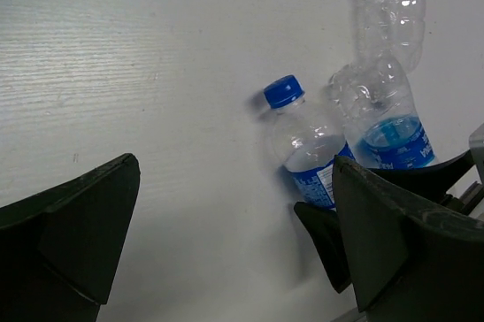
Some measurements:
(1) I'm curious how wide the blue cap is. I need it in cm.
Solution: It measures about 2.9cm.
(2) Any idea how far the blue label @ 413,153 is from the bottle @ 307,135? I need it in cm.
Solution: Just about 11.7cm.
